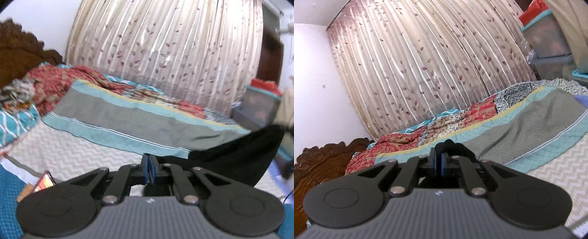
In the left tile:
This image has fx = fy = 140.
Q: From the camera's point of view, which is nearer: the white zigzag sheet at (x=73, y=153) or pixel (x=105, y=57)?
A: The white zigzag sheet at (x=73, y=153) is closer to the camera.
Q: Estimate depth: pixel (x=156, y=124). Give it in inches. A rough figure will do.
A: It's 29 inches away.
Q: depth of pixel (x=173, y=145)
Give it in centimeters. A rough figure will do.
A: The depth is 67 centimeters.
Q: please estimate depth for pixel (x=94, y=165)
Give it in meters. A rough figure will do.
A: Close to 0.43 meters.
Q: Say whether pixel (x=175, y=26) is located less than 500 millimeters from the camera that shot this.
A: no
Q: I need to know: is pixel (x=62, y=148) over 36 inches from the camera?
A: no
